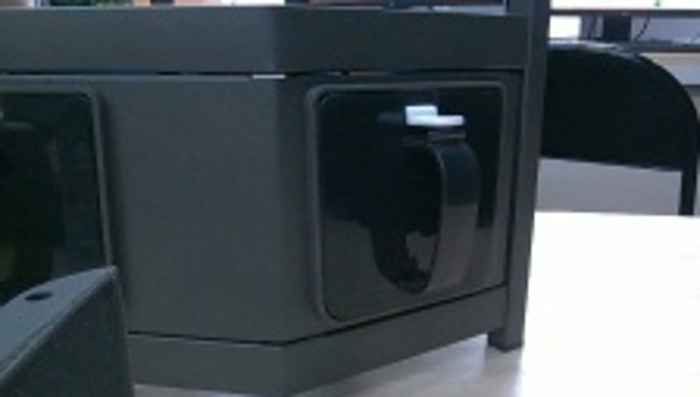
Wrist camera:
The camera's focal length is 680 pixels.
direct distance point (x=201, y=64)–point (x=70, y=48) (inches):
2
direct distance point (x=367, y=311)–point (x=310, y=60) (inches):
3
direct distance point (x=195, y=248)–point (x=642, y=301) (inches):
10
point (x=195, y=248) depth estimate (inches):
9
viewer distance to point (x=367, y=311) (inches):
9
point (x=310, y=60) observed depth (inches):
8
